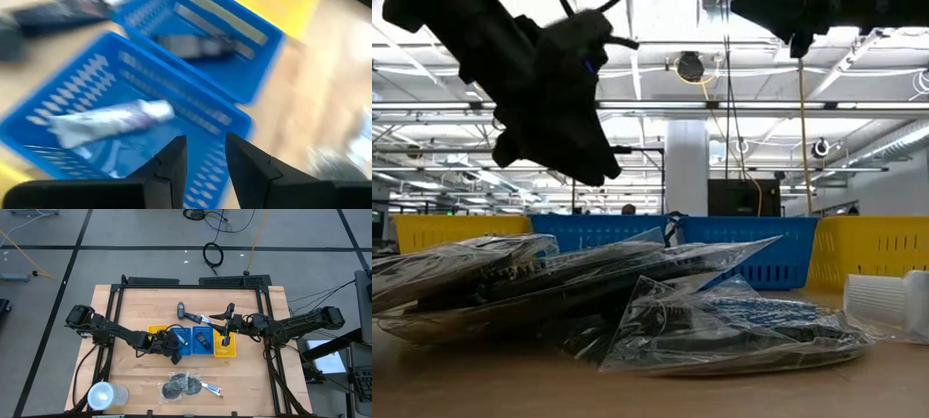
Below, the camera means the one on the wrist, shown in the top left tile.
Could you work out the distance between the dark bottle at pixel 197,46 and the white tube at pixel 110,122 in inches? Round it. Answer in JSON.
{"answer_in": 5}
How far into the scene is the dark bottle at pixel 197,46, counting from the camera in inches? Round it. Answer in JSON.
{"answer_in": 9}
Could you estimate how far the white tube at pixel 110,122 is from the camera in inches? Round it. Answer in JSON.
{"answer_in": 7}
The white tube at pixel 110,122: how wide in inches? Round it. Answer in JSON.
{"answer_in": 1}
